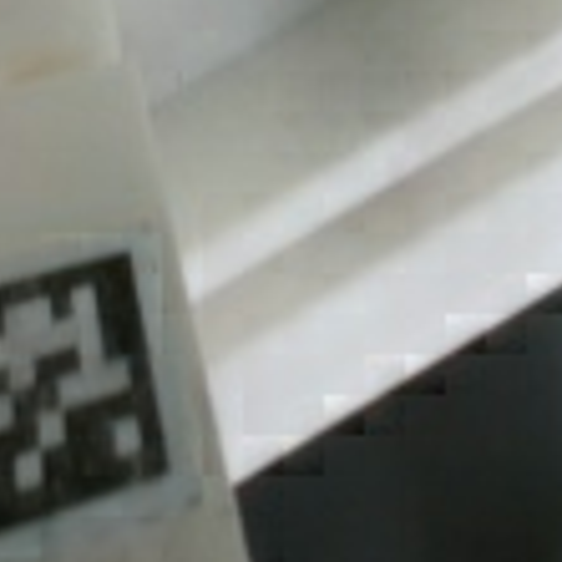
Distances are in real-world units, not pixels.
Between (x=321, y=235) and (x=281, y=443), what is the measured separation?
0.027 metres

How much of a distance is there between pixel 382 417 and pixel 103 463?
0.140 m

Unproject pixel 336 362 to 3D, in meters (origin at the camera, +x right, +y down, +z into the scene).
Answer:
(0.011, 0.009, 0.155)

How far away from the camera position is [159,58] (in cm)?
15.4

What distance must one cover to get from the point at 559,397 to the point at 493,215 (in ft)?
0.328

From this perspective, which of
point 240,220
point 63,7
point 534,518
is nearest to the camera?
point 63,7

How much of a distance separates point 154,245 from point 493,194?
7.4 cm

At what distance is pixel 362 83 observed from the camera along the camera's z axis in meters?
0.153

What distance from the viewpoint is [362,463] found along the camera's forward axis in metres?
0.226

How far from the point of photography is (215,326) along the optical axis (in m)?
0.147

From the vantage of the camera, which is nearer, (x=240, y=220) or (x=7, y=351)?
(x=7, y=351)

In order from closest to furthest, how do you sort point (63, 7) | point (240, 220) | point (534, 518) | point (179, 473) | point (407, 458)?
point (179, 473) → point (63, 7) → point (240, 220) → point (407, 458) → point (534, 518)

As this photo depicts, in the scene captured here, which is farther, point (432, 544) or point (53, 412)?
point (432, 544)

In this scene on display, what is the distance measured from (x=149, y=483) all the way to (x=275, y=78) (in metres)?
0.079

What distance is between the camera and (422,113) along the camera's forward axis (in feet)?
0.486

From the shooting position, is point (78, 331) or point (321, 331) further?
point (321, 331)

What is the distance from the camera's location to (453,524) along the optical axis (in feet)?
0.821

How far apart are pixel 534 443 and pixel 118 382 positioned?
180 mm

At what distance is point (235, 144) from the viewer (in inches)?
5.98

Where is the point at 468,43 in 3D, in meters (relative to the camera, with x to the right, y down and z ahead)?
(0.035, -0.025, 0.153)

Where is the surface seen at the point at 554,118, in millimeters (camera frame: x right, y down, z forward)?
(50, -17, 152)

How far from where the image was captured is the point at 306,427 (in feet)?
0.524

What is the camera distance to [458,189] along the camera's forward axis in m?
0.151
